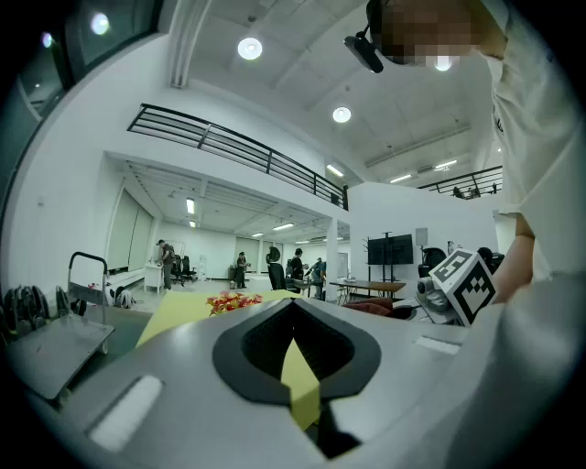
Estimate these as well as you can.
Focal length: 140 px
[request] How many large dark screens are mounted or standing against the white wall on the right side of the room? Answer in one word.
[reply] One
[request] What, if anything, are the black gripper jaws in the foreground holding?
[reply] The gripper does not appear to be holding anything.
[request] What's the camera's distance to the spot at (233, 300)? Reply in plain English.
[reply] The depth is 36 cm.
[request] Roughly how far is the spot at (409, 250) from the spot at (233, 300) in the actual scene? Reply in plain English.
[reply] About 374 cm, straight-line.
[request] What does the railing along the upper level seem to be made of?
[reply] Dark painted metal
